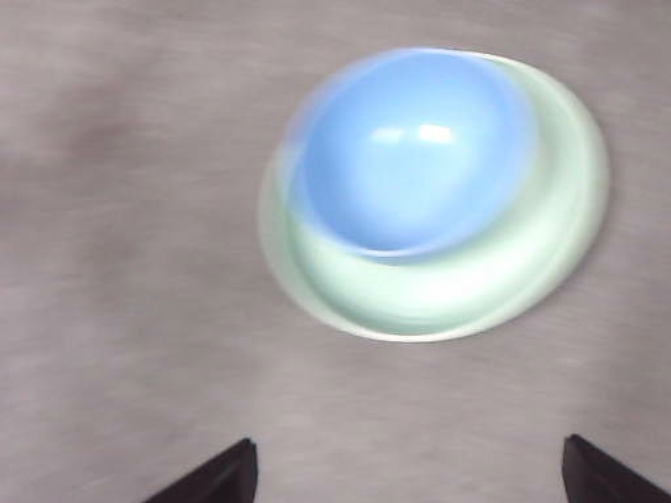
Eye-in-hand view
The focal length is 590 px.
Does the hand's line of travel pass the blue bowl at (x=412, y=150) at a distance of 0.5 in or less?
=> No
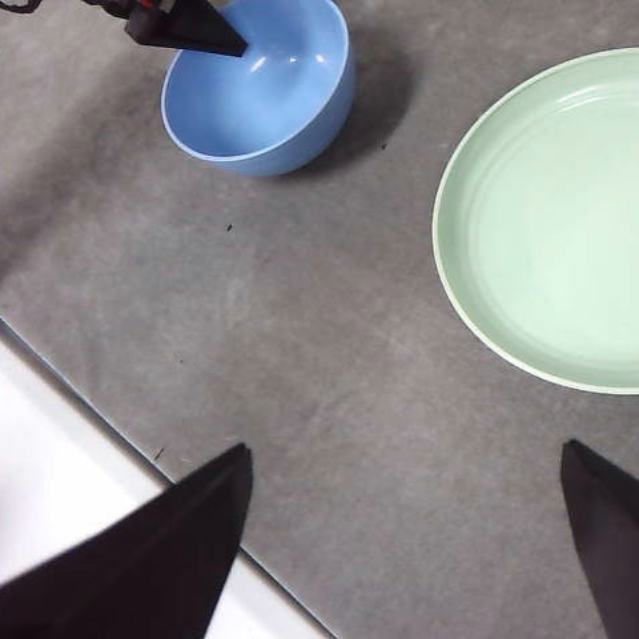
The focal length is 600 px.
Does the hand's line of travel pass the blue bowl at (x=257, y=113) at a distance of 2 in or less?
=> No
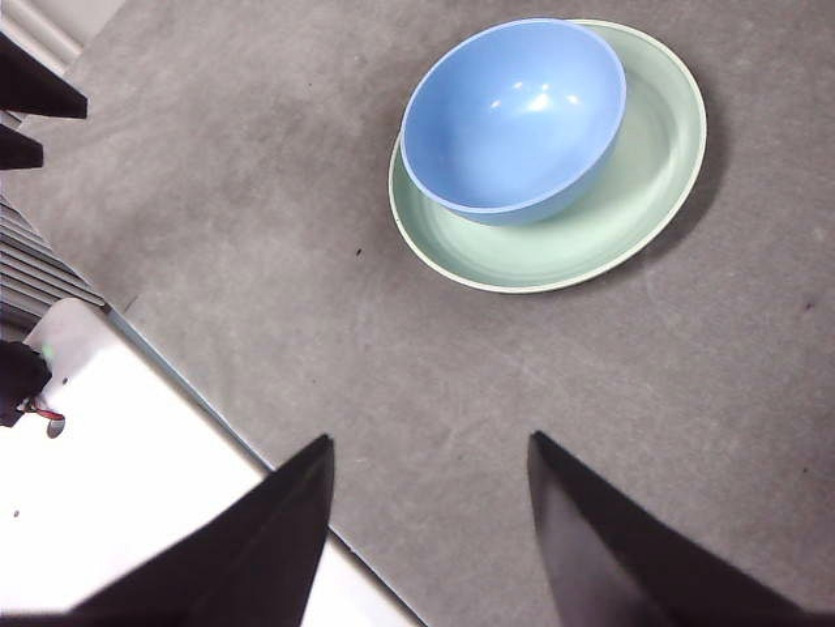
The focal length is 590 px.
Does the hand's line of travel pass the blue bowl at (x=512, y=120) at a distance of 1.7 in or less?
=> No
